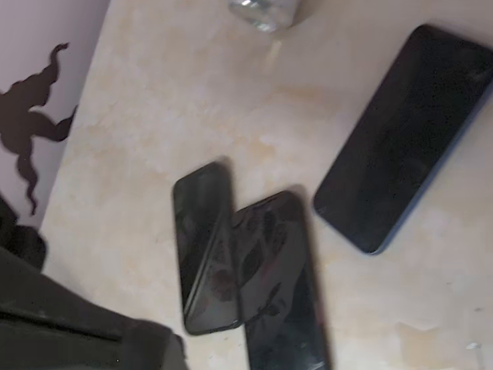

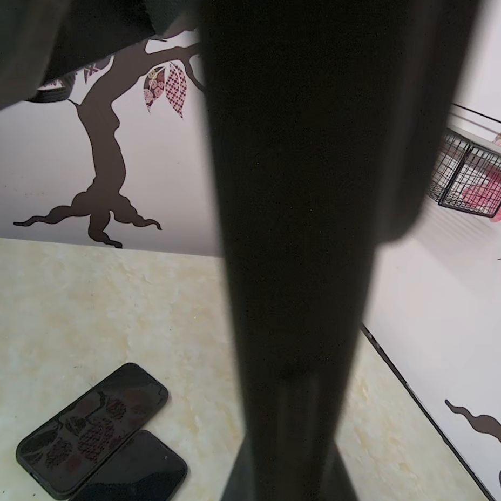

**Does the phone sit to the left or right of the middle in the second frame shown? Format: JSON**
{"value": "left"}

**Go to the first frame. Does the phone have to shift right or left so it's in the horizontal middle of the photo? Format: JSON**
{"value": "left"}

